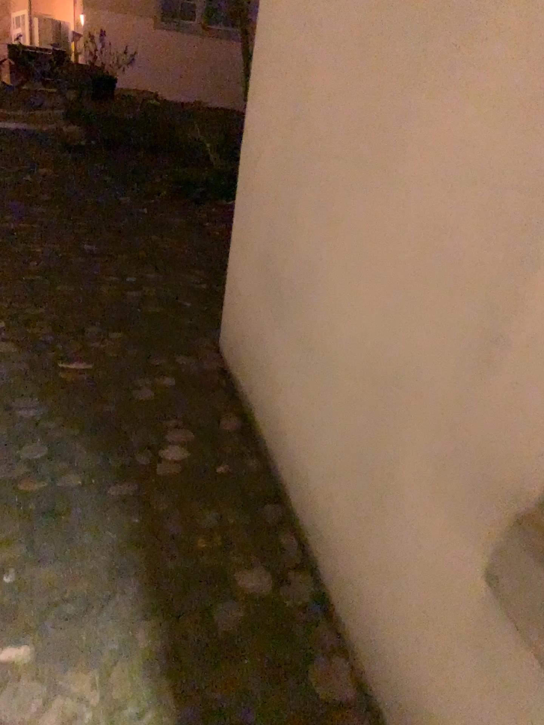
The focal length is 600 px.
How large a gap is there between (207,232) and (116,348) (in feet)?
6.20

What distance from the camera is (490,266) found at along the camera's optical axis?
0.89 meters

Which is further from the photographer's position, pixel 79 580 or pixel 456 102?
pixel 79 580

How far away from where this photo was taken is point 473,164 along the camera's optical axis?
928 mm

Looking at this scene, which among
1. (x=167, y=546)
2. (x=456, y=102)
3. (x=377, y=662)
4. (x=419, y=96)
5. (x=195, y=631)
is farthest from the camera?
(x=167, y=546)

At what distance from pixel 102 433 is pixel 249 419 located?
51cm

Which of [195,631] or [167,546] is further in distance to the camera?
[167,546]

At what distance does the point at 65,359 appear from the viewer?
2.36 m

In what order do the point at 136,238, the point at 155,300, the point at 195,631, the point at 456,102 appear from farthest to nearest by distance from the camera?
the point at 136,238, the point at 155,300, the point at 195,631, the point at 456,102

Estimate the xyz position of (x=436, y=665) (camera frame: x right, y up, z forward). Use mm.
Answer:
(289, -543, 1048)

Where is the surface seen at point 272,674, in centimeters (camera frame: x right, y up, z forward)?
(0, -71, 133)

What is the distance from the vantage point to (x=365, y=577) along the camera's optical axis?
4.28 ft

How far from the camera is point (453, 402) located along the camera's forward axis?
0.99 meters

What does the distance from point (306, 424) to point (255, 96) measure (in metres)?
1.14

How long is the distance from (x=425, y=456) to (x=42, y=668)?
91cm

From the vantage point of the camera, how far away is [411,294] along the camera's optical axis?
1.11m

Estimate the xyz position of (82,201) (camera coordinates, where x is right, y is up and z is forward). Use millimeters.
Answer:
(-1371, 1116, 4359)

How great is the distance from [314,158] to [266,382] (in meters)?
0.72

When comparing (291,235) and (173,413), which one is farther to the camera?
(173,413)

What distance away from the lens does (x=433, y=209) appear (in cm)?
103

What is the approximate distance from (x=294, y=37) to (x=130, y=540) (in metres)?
1.43

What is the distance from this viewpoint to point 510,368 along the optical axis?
2.81 ft

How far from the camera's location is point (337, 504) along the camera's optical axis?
1439 millimetres
